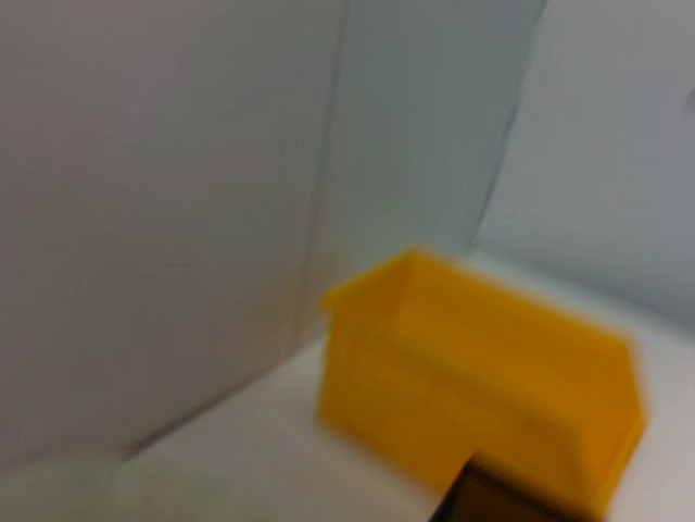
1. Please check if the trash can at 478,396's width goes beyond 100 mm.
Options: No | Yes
Yes
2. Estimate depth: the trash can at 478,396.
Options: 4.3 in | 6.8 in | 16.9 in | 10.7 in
16.9 in
